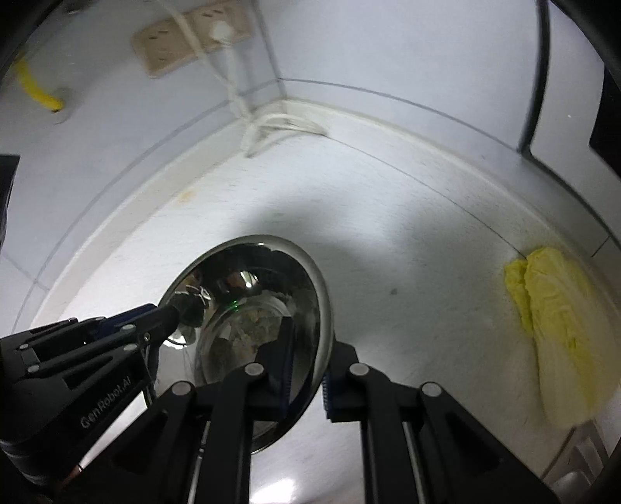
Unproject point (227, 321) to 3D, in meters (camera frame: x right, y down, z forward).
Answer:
(-0.052, 0.040, 0.148)

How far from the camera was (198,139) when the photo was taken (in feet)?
1.060

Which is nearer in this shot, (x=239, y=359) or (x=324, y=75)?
(x=239, y=359)

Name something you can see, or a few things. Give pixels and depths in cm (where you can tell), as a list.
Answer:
- white cable (268,128)
- bowl (248,295): 15.4 cm
- yellow-green cabbage leaf (559,333)

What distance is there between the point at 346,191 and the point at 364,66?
0.528ft

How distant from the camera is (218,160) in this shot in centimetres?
35.9

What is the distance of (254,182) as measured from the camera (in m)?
0.310

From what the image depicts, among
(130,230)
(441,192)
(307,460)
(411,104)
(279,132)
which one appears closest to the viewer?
(307,460)

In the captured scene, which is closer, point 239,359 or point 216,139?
point 239,359

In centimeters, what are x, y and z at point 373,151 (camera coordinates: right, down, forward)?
(9.0, -14.8, 28.2)

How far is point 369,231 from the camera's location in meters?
0.229

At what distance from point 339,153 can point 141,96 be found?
314 mm

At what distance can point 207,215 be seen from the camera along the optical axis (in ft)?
0.963

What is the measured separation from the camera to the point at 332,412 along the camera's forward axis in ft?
0.215

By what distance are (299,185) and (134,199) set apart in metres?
0.272

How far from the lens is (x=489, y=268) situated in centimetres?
17.7

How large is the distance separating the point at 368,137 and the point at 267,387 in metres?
0.304

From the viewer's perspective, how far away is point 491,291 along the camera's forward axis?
0.543 feet
